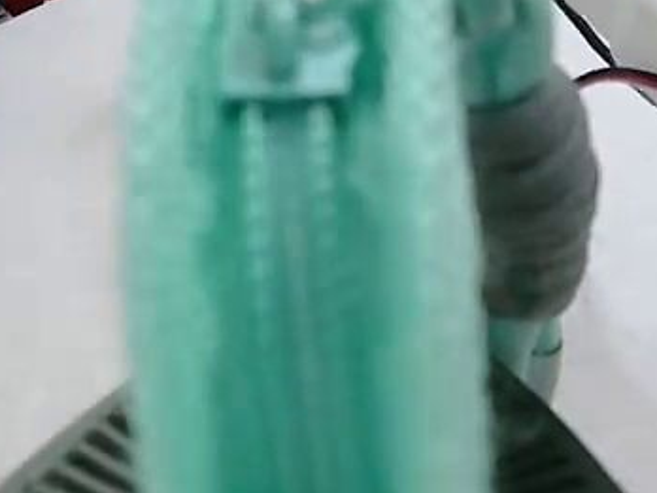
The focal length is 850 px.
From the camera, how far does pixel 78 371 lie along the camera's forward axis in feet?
0.96

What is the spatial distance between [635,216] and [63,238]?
222mm

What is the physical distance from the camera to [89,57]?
16.63 inches

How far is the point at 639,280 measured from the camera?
0.31 metres

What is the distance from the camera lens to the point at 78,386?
28.9 centimetres

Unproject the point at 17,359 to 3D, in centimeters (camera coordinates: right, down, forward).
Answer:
(-10.7, 3.9, 29.8)

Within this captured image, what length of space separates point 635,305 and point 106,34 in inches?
11.46

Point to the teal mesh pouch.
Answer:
(308,282)

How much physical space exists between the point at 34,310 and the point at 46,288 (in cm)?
1.1

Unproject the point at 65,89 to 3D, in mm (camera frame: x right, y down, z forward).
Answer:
(-128, -76, 406)

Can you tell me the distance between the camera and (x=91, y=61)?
421mm

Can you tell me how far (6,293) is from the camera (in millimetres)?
320

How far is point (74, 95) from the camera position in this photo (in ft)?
1.32

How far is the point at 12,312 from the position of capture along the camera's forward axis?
0.31 meters
